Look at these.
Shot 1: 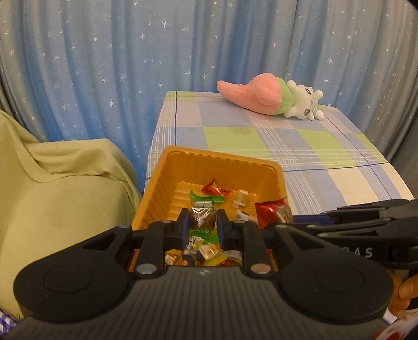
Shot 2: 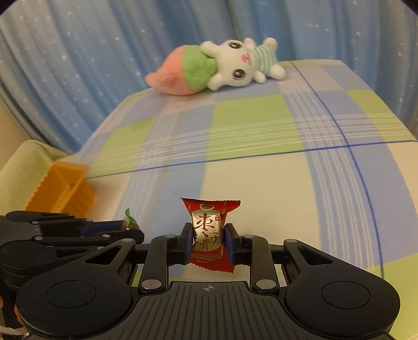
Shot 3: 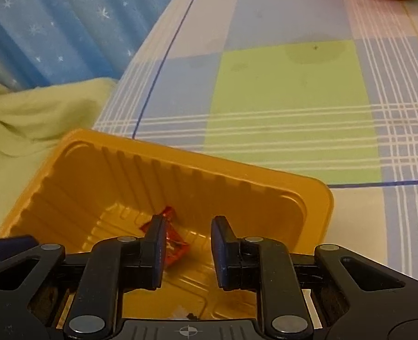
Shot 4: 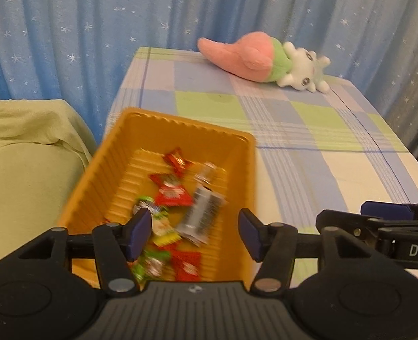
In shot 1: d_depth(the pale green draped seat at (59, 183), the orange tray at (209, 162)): 39.3 centimeters.
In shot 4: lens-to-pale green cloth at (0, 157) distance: 69.7 centimeters.
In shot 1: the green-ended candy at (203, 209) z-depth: 15.3 centimeters.
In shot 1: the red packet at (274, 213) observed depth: 16.5 centimeters.
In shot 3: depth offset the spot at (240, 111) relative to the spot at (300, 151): 4.4 centimeters.
